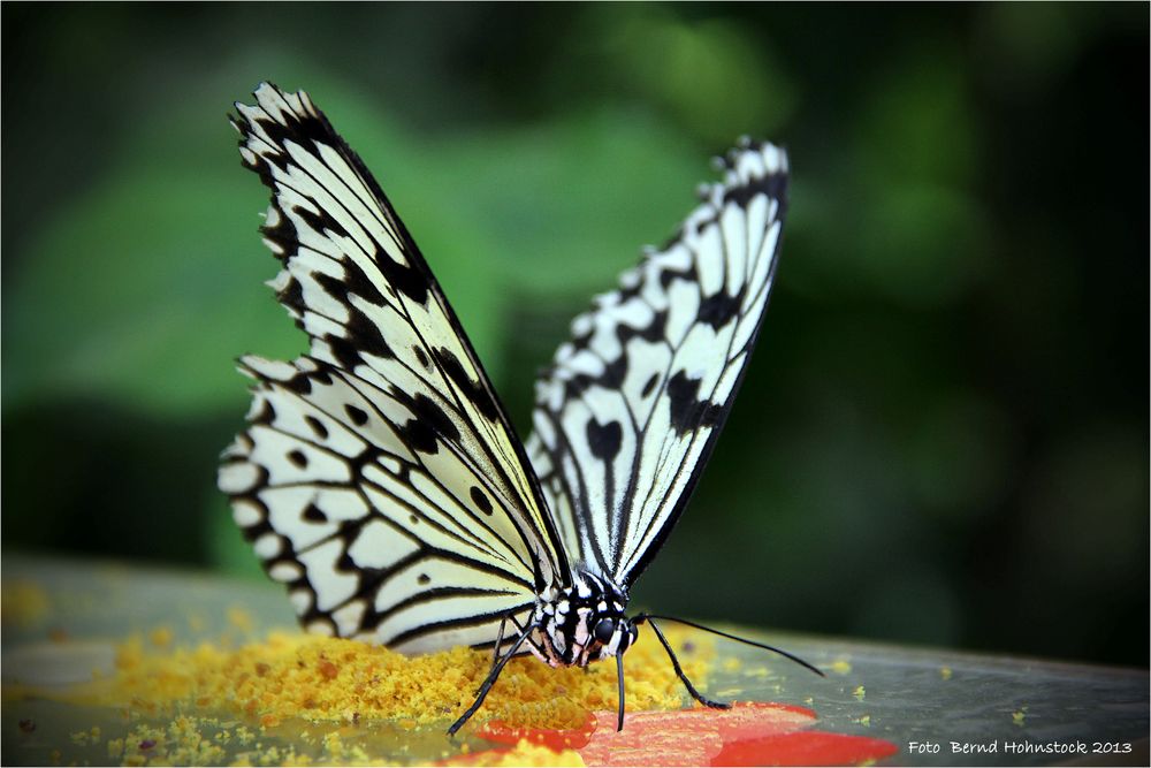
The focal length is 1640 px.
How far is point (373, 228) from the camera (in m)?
0.168
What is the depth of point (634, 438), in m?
0.199
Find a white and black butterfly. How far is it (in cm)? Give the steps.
Pixel: (440, 442)
Edge pixels: (237, 438), (734, 392)
Size in pixels = √((734 - 237)² + (438 - 392)²) = 499 px
Physical size ≈ 5.7 cm
Distance = focal length × physical size / size in pixels = 1640 × 5.7 / 499 = 18.7 cm
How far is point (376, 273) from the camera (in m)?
0.171
